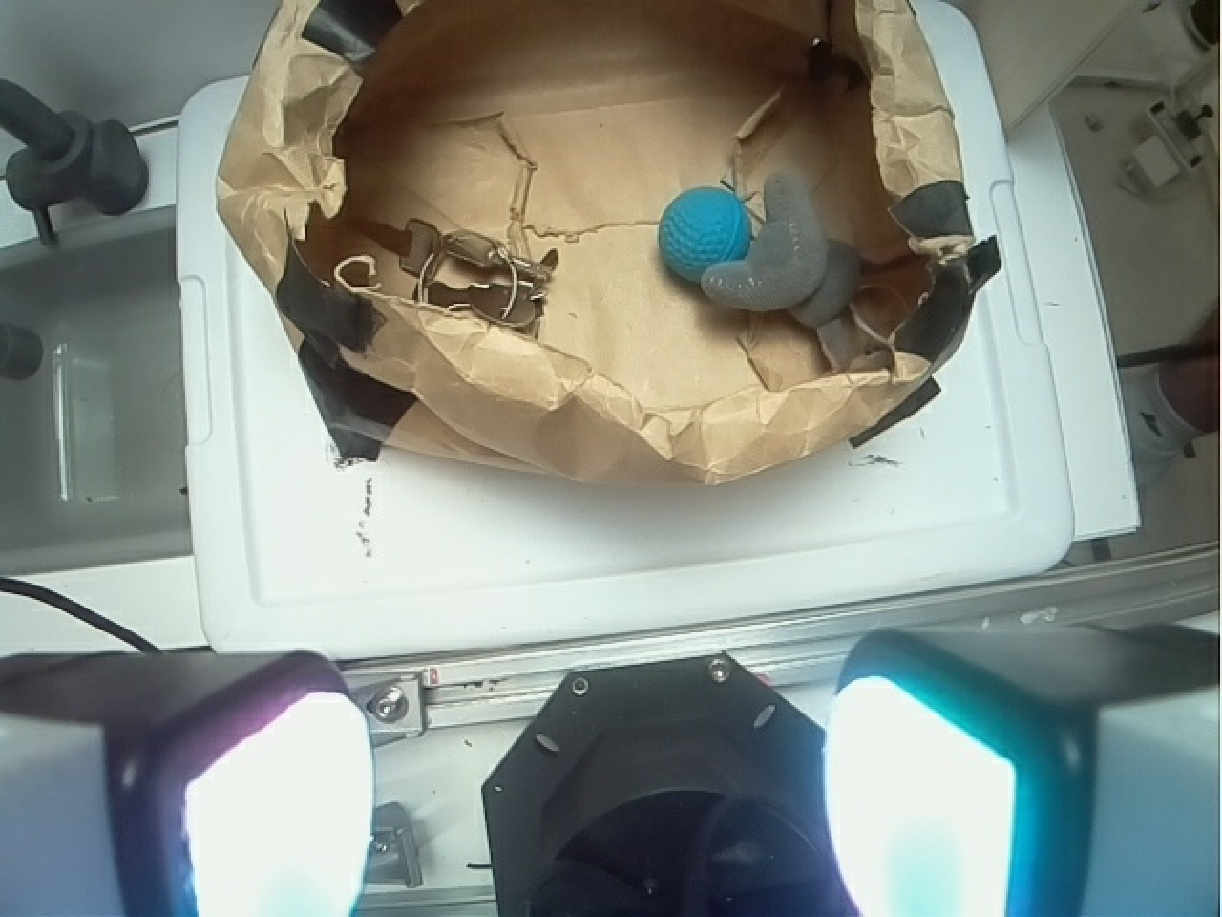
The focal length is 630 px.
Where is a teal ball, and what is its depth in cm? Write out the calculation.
Pixel: (705, 230)
Edge pixels: (661, 254), (745, 206)
Size in pixels = √((745 - 661)² + (254 - 206)²) = 97 px
Physical size ≈ 4.2 cm
Distance = focal length × physical size / size in pixels = 630 × 4.2 / 97 = 27.3 cm
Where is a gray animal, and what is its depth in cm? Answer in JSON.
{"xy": [783, 258], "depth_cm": 25.7}
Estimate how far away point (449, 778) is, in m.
0.298
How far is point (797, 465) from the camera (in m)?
0.290
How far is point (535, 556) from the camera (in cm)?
29.5
